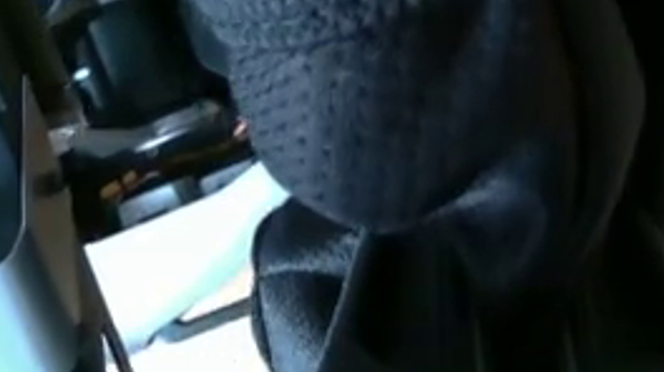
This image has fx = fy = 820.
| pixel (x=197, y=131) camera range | 93.1 cm |
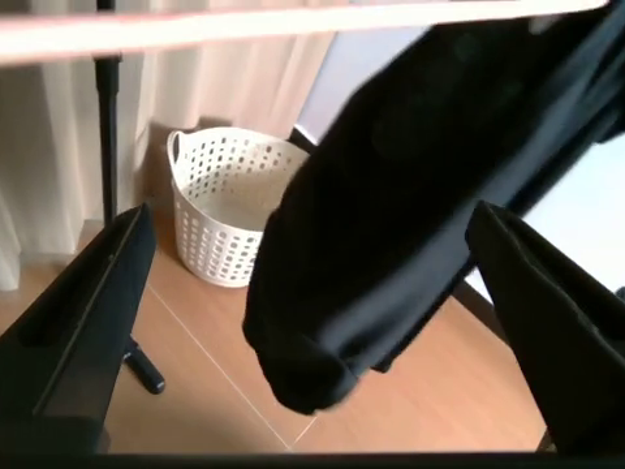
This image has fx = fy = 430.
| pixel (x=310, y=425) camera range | 108.2 cm |
